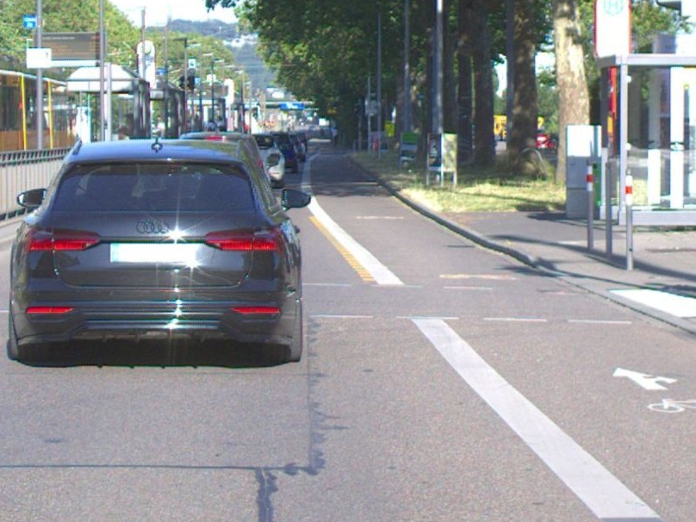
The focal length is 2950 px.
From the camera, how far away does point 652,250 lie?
121 feet

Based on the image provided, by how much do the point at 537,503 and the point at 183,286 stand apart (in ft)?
18.1

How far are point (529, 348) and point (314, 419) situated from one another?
5.13 metres

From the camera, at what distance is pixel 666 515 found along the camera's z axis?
1217 cm

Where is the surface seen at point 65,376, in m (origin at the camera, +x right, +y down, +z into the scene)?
(-1.74, 0.71, 18.17)

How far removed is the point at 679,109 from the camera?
4355cm

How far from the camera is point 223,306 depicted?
17.6 m

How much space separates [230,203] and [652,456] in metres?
4.17

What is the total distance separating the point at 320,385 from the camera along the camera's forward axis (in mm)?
17875

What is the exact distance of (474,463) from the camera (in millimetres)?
14043

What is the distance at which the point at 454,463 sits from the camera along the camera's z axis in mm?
14019

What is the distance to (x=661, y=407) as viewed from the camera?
55.0ft

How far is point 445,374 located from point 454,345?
2169 mm

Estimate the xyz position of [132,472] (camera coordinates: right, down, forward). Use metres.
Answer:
(-0.98, 0.95, 13.39)

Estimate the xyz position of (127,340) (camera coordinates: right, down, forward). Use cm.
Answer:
(-132, 47, 1766)

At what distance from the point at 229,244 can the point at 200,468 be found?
4.21 meters

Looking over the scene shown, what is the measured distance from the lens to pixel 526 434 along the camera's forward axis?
15.3m
